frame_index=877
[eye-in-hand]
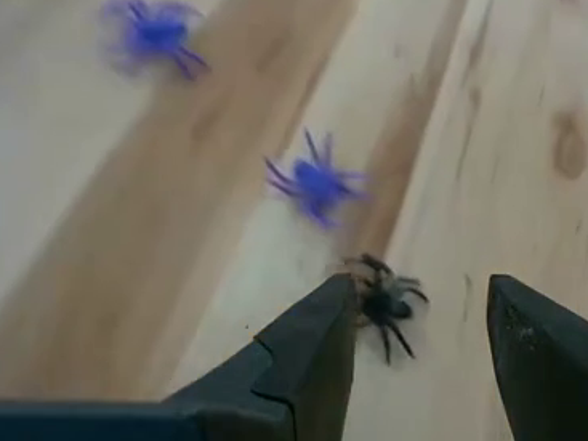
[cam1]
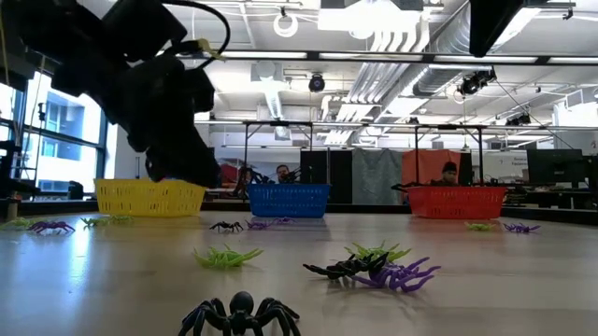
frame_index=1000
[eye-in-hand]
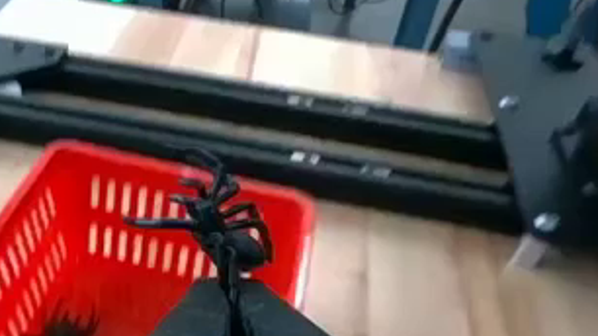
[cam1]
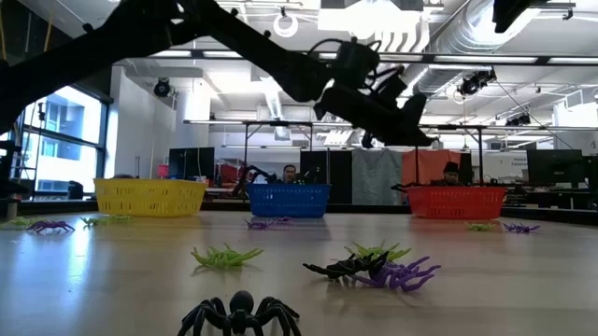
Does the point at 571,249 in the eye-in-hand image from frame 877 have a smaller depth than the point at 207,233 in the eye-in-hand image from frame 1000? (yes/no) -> no
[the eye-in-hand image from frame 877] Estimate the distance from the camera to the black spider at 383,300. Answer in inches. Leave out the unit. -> 6.4
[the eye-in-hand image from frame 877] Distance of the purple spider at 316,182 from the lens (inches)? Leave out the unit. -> 6.8
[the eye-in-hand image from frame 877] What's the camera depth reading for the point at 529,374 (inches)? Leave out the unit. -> 3.1
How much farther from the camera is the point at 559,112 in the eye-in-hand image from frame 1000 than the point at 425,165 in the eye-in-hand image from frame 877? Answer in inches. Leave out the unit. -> 8.7
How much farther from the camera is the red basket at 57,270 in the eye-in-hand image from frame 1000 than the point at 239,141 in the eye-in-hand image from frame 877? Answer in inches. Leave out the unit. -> 3.6
